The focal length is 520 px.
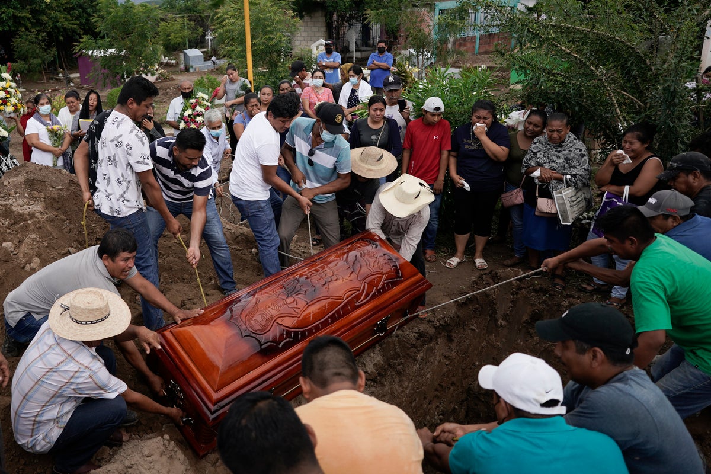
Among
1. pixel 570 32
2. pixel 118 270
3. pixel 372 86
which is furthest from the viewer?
pixel 372 86

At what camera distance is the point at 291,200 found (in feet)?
14.6

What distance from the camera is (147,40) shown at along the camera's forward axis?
43.2 feet

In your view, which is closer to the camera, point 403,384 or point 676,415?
point 676,415

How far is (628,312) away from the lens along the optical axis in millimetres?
4391

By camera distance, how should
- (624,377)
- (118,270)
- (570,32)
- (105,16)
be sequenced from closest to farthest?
(624,377), (118,270), (570,32), (105,16)

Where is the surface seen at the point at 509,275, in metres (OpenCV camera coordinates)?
(1.49, 0.37, 5.05)

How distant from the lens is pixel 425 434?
254 cm

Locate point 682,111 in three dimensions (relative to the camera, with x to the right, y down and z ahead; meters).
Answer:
(2.74, -1.05, 4.34)

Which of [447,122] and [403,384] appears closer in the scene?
[403,384]

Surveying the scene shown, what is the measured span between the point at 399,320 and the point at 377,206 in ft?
2.96

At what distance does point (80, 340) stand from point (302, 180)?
2.34 metres

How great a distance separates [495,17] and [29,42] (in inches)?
615

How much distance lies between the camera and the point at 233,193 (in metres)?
4.11

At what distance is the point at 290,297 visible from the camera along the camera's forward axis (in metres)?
3.28

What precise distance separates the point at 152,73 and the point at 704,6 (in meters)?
12.8

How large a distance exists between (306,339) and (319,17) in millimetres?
17019

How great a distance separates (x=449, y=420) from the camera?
412cm

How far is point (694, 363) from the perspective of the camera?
2879 millimetres

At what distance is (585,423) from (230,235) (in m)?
3.92

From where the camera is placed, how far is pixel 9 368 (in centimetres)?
318

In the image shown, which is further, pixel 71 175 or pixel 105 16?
pixel 105 16

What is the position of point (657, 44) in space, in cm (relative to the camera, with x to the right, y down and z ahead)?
(266, -169, 457)
